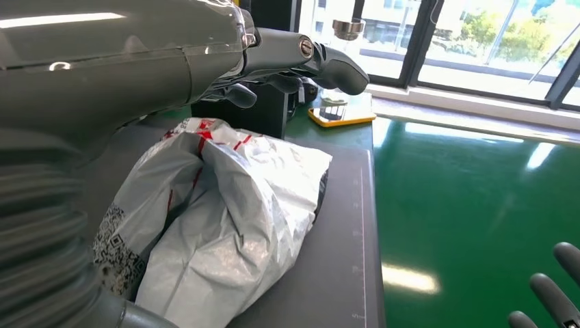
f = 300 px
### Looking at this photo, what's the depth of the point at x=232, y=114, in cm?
approximately 39.8 centimetres

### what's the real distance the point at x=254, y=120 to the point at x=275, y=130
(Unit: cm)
approximately 3.2 centimetres

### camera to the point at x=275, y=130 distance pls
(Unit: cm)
approximately 40.3 centimetres

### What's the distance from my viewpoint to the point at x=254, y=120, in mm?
approximately 399 millimetres

